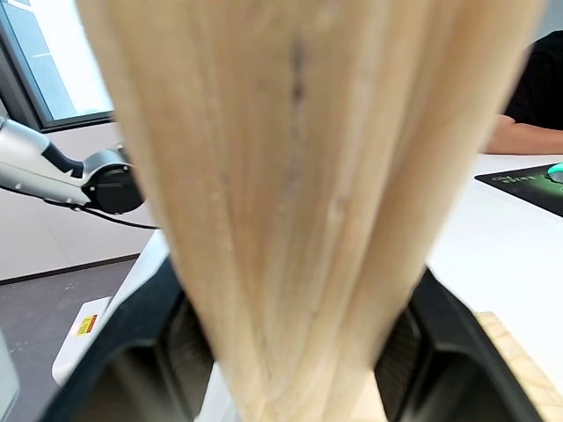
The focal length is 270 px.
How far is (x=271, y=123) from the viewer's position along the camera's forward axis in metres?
0.043

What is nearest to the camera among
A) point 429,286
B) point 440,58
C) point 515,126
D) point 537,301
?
point 440,58

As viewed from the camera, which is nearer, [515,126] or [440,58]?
[440,58]

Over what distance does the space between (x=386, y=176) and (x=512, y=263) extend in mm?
410

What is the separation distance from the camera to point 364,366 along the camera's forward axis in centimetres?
7.0

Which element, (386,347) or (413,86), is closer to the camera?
(413,86)

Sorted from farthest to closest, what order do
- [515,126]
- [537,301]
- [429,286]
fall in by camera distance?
1. [515,126]
2. [537,301]
3. [429,286]

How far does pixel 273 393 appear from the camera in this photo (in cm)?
7.5

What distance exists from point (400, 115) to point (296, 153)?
18mm

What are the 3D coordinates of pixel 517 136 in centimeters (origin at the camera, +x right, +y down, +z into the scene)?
(61.0, -22.7, 69.8)

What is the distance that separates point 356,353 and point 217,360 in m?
0.037

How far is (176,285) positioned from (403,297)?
0.052 meters

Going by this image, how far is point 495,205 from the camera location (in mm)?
493

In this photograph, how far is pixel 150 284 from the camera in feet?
0.206

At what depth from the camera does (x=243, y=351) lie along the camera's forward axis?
6.6 centimetres

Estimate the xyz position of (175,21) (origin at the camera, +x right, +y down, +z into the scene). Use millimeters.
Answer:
(-16, -29, 38)

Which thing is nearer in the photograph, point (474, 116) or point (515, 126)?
point (474, 116)

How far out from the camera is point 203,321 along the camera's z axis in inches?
2.49

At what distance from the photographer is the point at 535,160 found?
26.37 inches

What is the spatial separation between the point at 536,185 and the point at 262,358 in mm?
712

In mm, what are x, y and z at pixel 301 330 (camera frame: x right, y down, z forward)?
(4, 25, 62)

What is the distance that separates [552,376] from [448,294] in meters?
0.265

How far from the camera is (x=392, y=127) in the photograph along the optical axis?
1.77 inches
